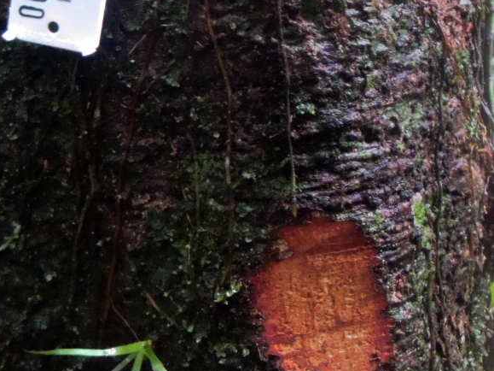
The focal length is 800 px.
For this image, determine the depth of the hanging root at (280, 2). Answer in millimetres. Approximately 283 millimetres.
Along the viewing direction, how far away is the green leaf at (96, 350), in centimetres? Its depth is about 28 centimetres.
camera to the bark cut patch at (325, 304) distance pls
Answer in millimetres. Somewhere near 284 millimetres.
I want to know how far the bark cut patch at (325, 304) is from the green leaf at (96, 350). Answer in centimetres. My estimate is 8 centimetres.
